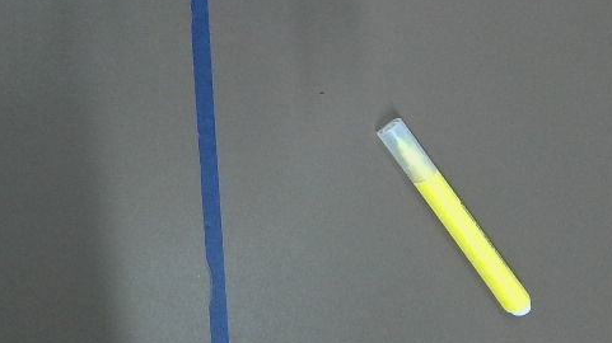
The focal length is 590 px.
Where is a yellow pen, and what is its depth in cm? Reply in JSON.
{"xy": [454, 216], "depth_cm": 33.3}
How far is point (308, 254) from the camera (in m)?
0.34
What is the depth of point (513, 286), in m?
0.34
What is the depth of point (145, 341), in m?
0.34
